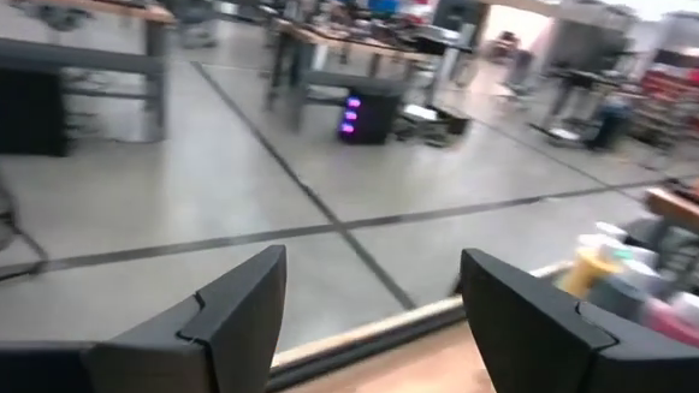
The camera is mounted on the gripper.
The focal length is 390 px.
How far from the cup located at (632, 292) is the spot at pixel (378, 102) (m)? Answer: 3.28 meters
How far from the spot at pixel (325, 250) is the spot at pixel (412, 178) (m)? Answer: 1.44 meters
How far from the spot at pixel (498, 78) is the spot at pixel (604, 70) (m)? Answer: 1.24 meters
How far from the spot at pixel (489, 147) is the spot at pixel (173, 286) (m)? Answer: 4.04 meters
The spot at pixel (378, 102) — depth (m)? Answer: 3.59 meters
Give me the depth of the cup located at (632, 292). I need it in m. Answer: 0.46 meters
